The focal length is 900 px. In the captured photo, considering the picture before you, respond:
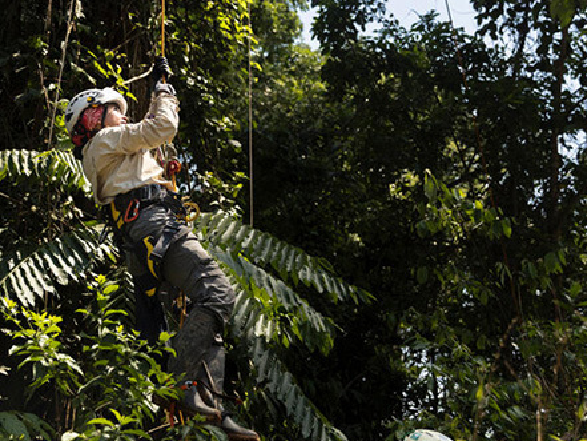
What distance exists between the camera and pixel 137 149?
4817 millimetres

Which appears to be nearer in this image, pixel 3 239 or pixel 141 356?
pixel 141 356

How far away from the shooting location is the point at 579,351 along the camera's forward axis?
6.59 m

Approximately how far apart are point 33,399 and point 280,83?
223 inches

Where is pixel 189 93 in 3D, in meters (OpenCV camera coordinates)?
(-0.95, -1.16, 8.23)

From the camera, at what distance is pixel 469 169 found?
1013cm

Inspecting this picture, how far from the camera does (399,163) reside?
10.2 metres

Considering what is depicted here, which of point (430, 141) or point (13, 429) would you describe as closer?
point (13, 429)

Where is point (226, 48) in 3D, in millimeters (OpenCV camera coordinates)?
(-650, -1675, 8767)

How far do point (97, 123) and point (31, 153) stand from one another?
132 cm

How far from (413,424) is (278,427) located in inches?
88.3

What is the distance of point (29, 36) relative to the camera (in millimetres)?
7400

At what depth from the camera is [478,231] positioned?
851 cm

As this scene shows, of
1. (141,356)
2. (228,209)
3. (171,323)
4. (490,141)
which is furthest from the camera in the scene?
(490,141)

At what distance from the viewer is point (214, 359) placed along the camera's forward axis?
4726 millimetres

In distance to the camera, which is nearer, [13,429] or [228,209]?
[13,429]

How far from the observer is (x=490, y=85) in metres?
9.50

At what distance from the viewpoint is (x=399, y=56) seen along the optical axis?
400 inches

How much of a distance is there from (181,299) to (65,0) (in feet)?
10.5

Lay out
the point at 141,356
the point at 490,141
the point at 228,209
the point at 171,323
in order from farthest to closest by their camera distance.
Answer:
the point at 490,141 > the point at 228,209 > the point at 171,323 > the point at 141,356

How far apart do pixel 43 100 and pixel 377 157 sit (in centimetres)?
431

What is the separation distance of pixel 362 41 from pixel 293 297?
16.8ft

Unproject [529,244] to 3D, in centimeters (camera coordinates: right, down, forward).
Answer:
(238, 24, 918)
